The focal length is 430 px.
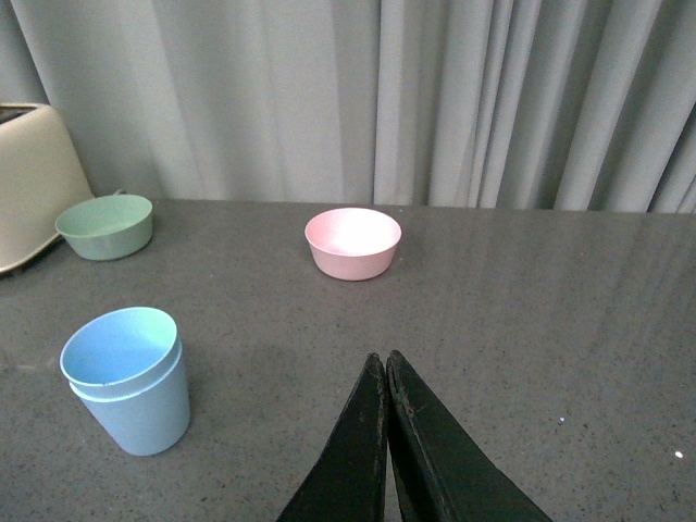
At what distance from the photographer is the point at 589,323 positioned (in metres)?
0.474

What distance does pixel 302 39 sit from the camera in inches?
22.86

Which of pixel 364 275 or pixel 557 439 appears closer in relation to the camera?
pixel 557 439

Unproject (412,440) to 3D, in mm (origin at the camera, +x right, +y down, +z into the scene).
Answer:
(11, 30, 74)

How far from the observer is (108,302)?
0.502 m

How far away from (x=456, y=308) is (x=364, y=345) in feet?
0.404

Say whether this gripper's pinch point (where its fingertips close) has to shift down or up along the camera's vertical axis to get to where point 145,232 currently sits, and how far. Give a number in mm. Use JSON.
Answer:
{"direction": "up", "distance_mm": 70}

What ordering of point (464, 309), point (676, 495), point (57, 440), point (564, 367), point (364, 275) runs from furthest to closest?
point (364, 275), point (464, 309), point (564, 367), point (57, 440), point (676, 495)

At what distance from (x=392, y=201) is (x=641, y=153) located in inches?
14.89

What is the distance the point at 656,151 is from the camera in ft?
2.060

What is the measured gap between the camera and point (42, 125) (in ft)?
1.934

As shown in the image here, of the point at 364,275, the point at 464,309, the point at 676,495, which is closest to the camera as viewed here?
the point at 676,495

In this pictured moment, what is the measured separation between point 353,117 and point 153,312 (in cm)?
42.8

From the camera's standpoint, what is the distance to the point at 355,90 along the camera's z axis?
618 millimetres

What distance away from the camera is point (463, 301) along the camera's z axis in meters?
0.506

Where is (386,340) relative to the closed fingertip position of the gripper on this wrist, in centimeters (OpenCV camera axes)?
(3.2, 5.5, 34.9)

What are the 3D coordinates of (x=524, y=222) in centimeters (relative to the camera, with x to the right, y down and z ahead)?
(27.7, -6.8, 67.8)

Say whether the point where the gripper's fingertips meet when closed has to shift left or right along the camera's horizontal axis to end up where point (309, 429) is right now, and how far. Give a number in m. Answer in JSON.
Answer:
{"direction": "left", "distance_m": 0.040}

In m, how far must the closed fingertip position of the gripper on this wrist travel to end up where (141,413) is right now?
0.268

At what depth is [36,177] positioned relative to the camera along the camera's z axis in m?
0.580

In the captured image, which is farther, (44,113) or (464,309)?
(44,113)

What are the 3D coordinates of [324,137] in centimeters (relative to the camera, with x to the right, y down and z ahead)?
(-3.6, -19.6, 66.0)

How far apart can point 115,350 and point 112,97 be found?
489 millimetres

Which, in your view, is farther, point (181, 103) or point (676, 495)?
point (181, 103)

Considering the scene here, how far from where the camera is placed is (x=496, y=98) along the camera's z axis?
0.600 m

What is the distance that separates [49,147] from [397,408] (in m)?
0.698

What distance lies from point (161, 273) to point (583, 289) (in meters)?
0.528
